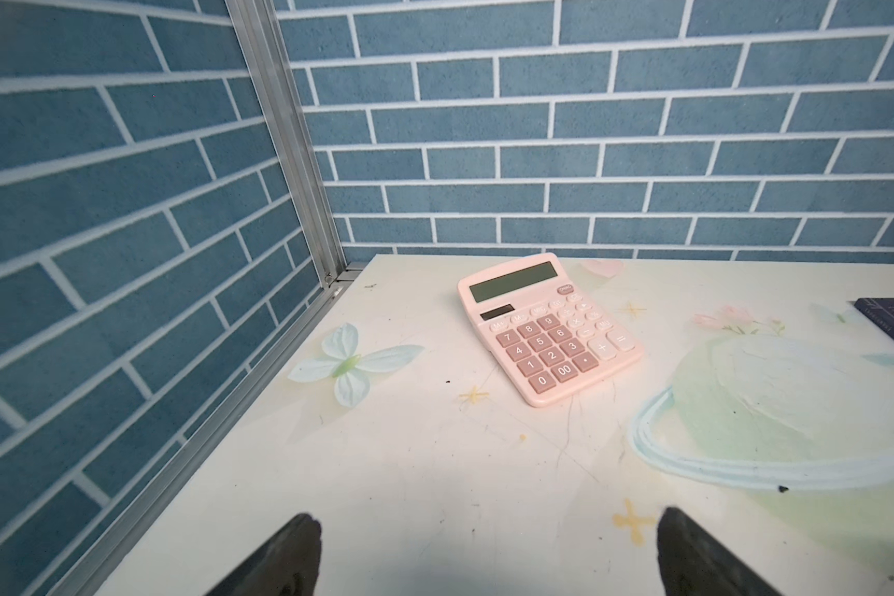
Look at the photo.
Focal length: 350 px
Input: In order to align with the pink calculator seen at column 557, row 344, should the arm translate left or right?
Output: right
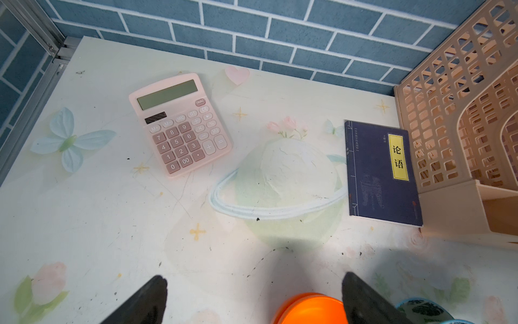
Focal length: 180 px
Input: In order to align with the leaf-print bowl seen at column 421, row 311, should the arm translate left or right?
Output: right
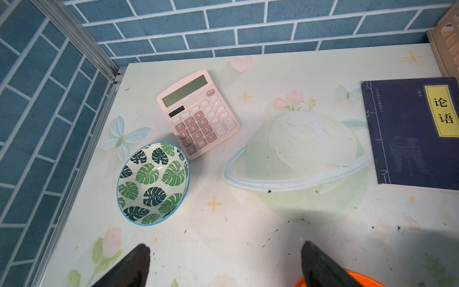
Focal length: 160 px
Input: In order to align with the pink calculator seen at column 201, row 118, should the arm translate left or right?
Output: left
